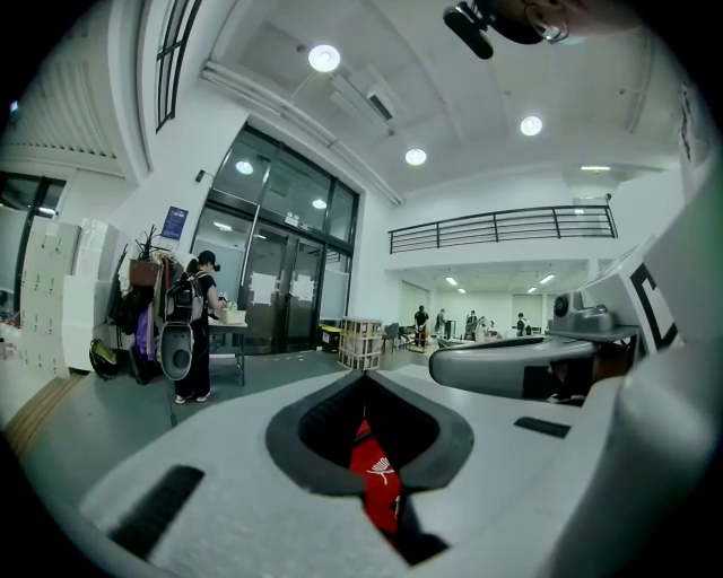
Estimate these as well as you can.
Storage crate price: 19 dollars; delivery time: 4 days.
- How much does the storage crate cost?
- 19 dollars
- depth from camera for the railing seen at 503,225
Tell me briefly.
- Roughly 11.0 ft from the viewpoint.
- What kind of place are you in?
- I'm in a large indoor workspace with white walls and a high ceiling.
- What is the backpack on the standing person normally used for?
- It's used for carrying belongings on your back.
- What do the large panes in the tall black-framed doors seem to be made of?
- Glass
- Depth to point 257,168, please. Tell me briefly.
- Roughly 8.6 ft.
